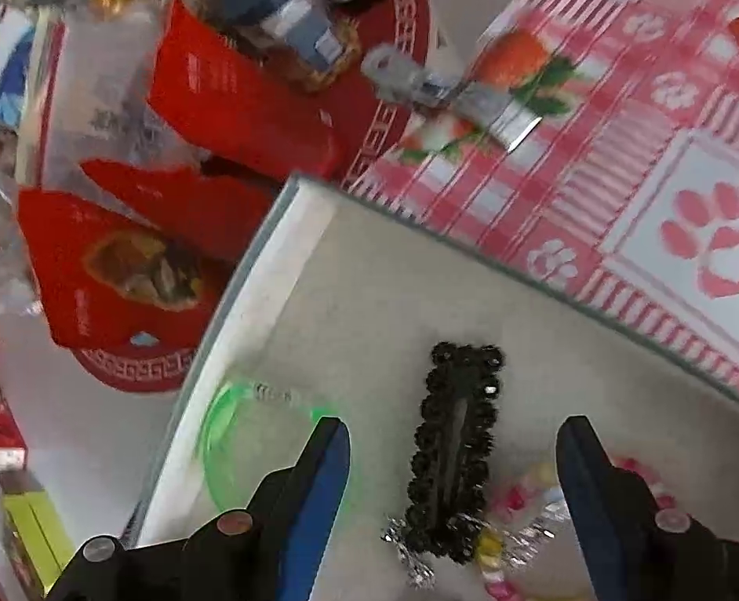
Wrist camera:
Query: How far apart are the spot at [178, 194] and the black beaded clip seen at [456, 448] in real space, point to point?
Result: 26.7 centimetres.
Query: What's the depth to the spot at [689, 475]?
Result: 12.7 centimetres.
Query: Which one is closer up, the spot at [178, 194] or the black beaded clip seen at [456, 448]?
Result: The black beaded clip seen at [456, 448].
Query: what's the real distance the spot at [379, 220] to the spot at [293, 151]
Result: 27.6 centimetres.
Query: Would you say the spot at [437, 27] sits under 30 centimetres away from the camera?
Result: No.
